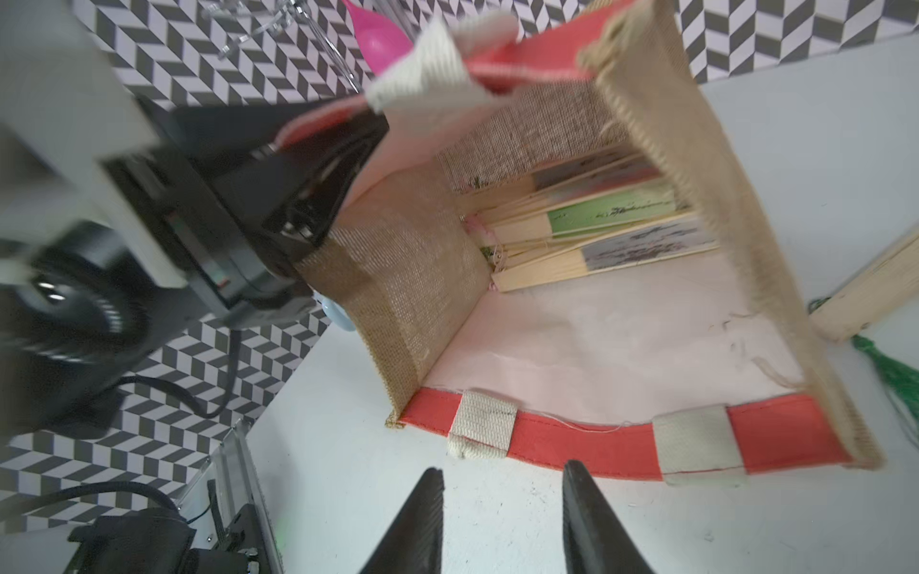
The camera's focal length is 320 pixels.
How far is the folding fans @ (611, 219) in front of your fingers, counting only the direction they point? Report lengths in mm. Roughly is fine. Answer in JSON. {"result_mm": 190}
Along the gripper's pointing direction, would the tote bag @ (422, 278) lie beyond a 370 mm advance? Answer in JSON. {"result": false}
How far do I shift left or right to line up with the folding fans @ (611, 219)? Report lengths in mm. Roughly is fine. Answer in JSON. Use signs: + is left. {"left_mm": -107}
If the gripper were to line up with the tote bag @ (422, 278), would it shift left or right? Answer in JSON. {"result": "left"}
